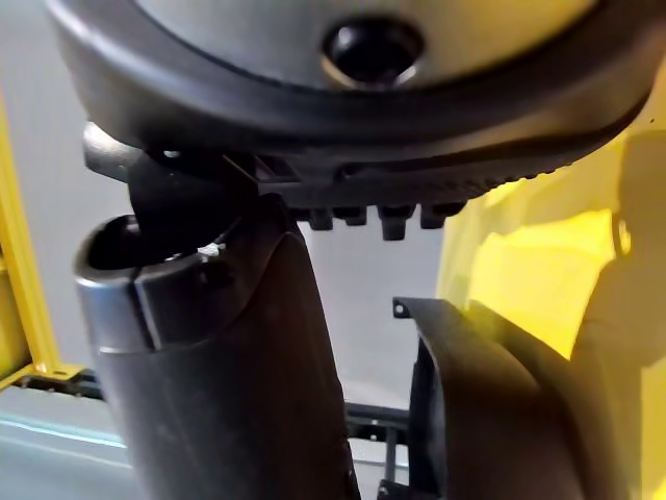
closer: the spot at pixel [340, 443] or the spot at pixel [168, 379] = the spot at pixel [168, 379]
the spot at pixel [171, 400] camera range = 3 inches
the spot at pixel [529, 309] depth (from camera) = 5 inches
